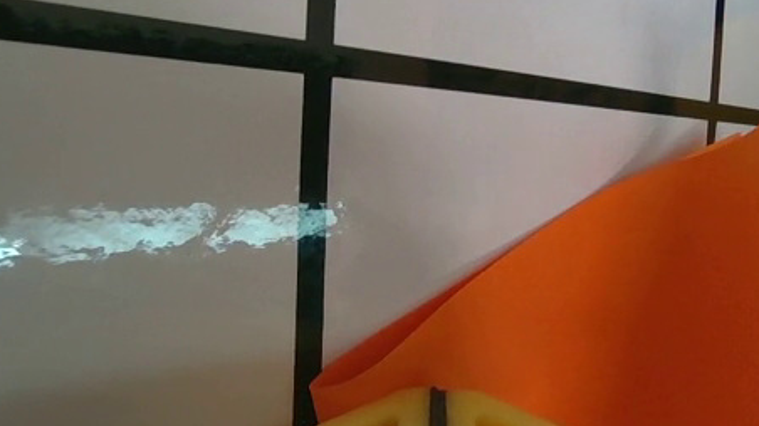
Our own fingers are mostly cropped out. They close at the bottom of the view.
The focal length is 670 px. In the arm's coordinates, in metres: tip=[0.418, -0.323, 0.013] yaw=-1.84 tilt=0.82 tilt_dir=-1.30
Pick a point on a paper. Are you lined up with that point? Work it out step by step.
Paper: pixel (650, 329)
Where the gripper would land if lowered vertically: (421, 415)
Error right in the picture ≈ 0.053 m
Error up in the picture ≈ 0.004 m
Picture right, in the arm's axes = (cos(yaw), sin(yaw)) = (cos(-1.84), sin(-1.84)) = (-0.266, -0.964)
Picture up, in the arm's axes = (-sin(yaw), cos(yaw)) = (0.964, -0.266)
Move = error right × picture right + error up × picture up = 0.053 × (-0.266, -0.964) + 0.004 × (0.964, -0.266) = (-0.010, -0.052) m
New position = tip + move = (0.418, -0.323) + (-0.010, -0.052) = (0.408, -0.375) m
Distance to move = √((-0.010)² + (-0.052)²) = 0.053 m
Lined up (within 0.02 m)? 0.053 ≥ 0.02, so no
